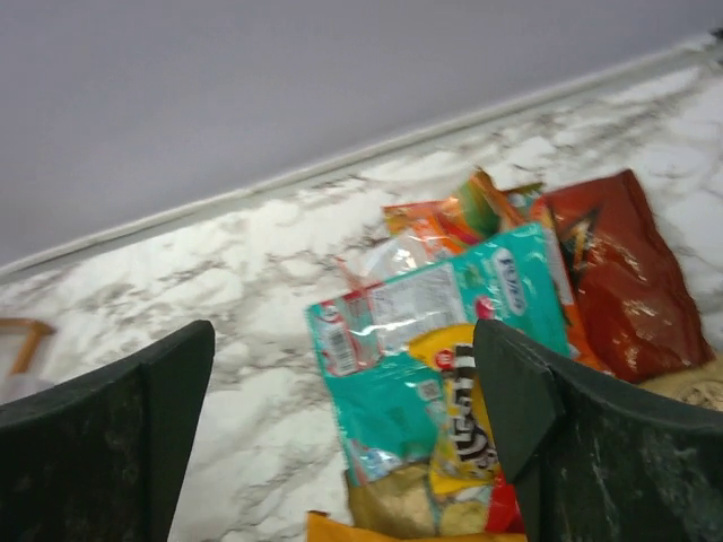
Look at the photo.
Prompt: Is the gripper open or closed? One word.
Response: Open

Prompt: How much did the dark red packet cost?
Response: I can't tell its price from the photo.

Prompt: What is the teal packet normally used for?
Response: Holding a packaged product

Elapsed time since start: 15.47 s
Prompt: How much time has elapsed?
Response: 15.47 s have elapsed since the start.

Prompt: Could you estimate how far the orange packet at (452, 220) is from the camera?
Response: 32 centimeters

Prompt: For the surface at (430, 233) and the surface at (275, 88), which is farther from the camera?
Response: The surface at (275, 88)

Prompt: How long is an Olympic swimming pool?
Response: 50 metres

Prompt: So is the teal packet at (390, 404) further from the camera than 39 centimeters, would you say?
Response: Nope

